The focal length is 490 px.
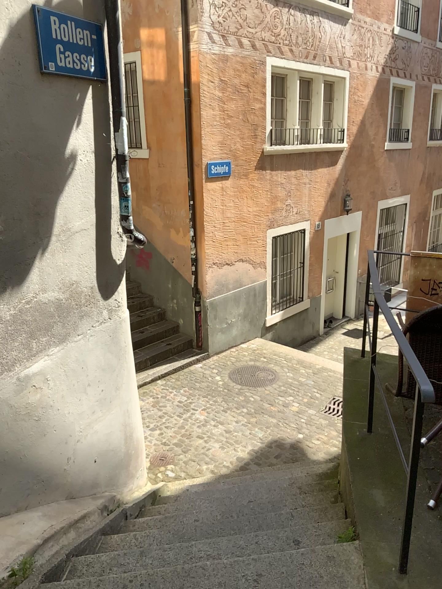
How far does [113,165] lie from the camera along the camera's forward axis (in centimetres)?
297

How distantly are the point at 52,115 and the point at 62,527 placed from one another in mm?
2167

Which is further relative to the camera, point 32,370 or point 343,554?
point 32,370

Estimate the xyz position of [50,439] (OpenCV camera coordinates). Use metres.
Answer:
(-0.99, 0.85, 2.84)

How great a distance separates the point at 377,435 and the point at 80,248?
2118mm

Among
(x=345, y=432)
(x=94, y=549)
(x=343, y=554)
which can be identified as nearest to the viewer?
(x=343, y=554)

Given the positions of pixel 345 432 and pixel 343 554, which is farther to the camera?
pixel 345 432

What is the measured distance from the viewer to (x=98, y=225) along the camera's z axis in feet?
9.74

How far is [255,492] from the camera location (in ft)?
11.7

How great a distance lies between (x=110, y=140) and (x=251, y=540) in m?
2.35

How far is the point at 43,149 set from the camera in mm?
2475

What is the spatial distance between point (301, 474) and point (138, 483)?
4.44ft

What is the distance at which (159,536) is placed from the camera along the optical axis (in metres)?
2.74

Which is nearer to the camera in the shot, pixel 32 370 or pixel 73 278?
pixel 32 370

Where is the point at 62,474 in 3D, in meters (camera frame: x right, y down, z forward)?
(-0.97, 1.10, 2.97)

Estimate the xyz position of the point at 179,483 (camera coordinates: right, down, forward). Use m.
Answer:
(-0.36, 1.61, 4.14)

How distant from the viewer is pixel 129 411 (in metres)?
3.56

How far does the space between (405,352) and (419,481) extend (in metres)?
0.75

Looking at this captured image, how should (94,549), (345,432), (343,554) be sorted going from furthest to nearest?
(345,432), (94,549), (343,554)

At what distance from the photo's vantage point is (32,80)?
2.36m

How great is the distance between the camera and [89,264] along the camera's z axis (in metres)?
2.96

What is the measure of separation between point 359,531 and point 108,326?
74.4 inches

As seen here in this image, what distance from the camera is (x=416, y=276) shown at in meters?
3.73
